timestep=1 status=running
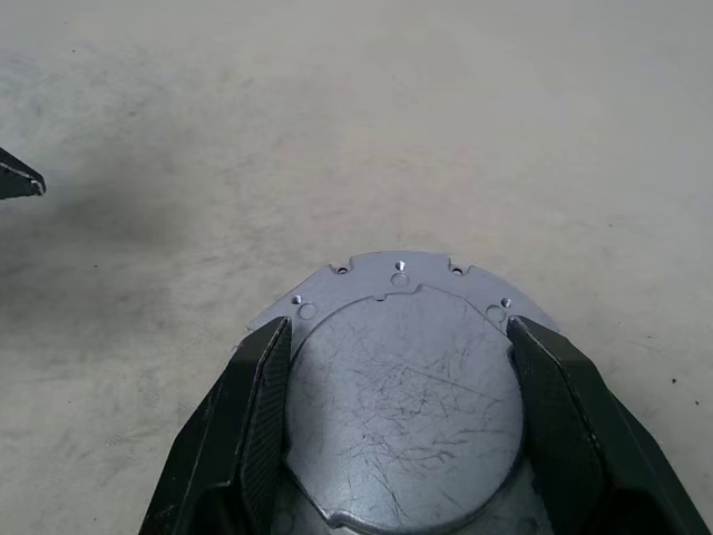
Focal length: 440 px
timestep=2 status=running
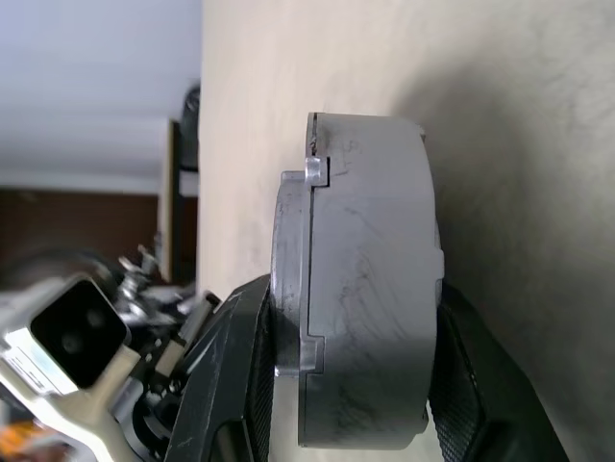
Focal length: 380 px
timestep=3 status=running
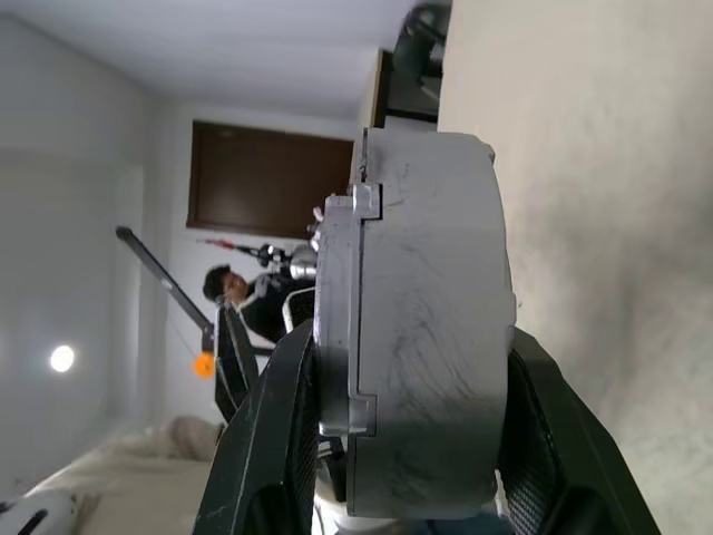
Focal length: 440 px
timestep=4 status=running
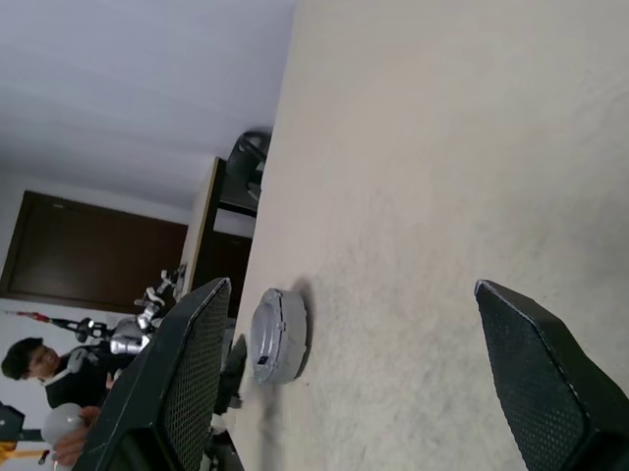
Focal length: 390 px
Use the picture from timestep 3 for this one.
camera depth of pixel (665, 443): 172 mm
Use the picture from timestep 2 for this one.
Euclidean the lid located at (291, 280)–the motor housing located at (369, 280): 15 mm
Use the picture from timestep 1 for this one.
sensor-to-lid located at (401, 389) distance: 95 mm
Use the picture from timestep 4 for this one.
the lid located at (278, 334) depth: 342 mm
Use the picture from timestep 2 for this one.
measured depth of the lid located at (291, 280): 74 mm
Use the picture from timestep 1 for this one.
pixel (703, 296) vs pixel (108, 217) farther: Pixel (108, 217)
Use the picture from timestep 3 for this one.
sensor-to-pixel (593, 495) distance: 60 mm
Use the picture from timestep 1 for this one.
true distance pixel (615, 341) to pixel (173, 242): 148 mm
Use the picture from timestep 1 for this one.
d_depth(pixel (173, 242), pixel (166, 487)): 97 mm
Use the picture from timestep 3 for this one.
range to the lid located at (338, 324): 77 mm
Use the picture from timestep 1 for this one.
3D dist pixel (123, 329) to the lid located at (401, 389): 93 mm
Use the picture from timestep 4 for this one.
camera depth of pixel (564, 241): 141 mm
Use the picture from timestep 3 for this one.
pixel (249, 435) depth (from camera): 65 mm
